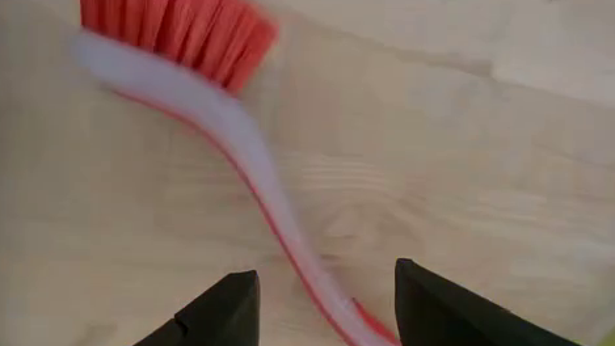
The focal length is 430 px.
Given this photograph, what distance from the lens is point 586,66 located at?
0.206m

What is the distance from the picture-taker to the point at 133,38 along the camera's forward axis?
0.465ft

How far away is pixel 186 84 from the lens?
146 mm

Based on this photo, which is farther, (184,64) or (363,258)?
(363,258)

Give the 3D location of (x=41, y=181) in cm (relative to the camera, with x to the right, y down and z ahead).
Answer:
(-10.9, 0.3, 16.6)

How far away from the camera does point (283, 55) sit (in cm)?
17.4

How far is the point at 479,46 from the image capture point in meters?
0.192

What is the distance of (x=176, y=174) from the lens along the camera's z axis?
178 mm

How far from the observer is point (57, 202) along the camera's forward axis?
0.170 meters

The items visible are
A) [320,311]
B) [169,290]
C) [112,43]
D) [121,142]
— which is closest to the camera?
[112,43]

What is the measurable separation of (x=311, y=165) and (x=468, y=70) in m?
0.081

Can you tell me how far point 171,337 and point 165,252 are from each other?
0.426ft

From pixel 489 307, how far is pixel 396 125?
4.94 inches

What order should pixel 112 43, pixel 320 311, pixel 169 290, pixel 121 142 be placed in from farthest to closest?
pixel 320 311, pixel 169 290, pixel 121 142, pixel 112 43

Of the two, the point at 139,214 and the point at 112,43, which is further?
the point at 139,214

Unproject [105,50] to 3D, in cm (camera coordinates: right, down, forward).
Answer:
(-6.6, -4.0, 13.6)

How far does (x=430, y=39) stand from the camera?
18.6 cm

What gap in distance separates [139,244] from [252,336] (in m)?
0.111

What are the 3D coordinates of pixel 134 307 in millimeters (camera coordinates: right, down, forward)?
(-82, 63, 191)

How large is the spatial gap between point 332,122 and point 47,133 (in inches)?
4.55

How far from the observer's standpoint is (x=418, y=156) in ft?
0.660

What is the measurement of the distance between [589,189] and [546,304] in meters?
0.071

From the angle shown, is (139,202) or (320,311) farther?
(320,311)
